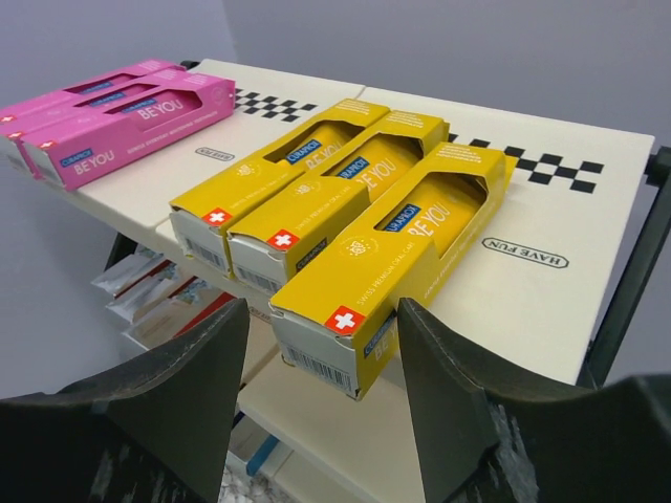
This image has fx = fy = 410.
Query: Report the depth value at the point at (339,418).
Result: Around 36.0 centimetres
Query: Check: the point at (146,358) nearer than 7 centimetres to camera?
Result: Nope
Query: What's the range from the camera to the point at (315,24)?
Result: Around 50.7 centimetres
Query: The point at (182,423) vs the point at (312,475): is the first one nearer the camera?
Result: Yep
Query: Could you estimate how far the point at (491,159) is from the camera?
Result: Around 21.5 centimetres
Query: Depth reading at the point at (173,172)?
Result: Around 29.9 centimetres
